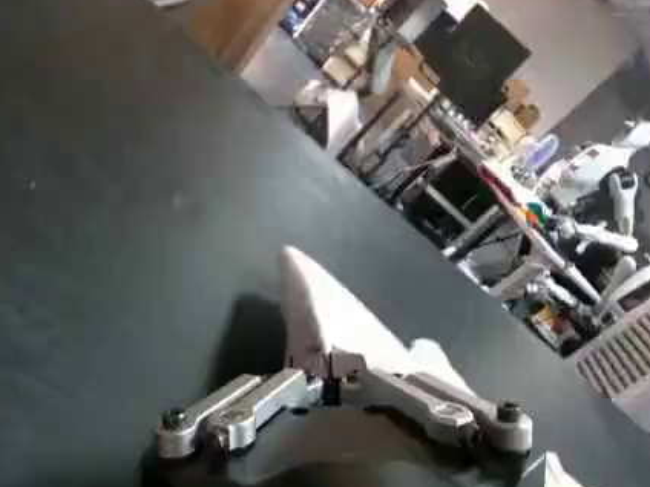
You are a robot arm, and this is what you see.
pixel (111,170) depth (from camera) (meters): 0.3
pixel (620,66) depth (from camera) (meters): 7.0
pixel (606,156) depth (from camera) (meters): 2.9
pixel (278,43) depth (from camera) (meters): 5.3
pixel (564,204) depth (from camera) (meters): 3.0
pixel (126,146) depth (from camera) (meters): 0.3
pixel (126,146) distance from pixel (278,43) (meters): 5.5
